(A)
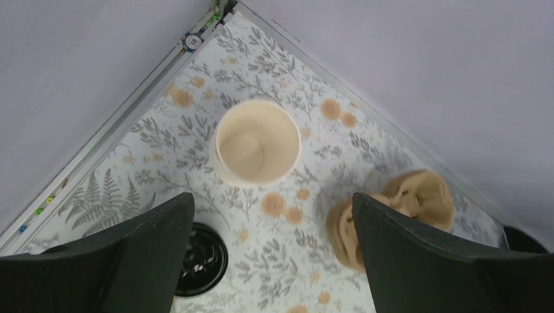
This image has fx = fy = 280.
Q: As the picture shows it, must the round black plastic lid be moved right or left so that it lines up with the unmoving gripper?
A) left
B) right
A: B
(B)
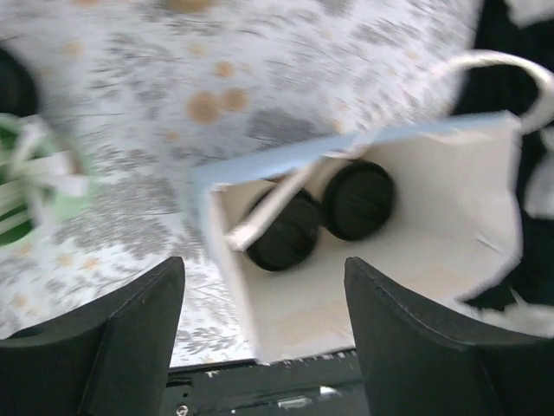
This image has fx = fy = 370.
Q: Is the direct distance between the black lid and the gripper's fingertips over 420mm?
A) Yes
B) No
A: B
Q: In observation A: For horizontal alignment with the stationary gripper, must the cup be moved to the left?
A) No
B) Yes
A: A
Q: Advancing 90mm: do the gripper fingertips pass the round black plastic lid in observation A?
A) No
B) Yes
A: B
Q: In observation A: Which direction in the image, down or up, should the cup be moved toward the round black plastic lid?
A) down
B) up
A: A
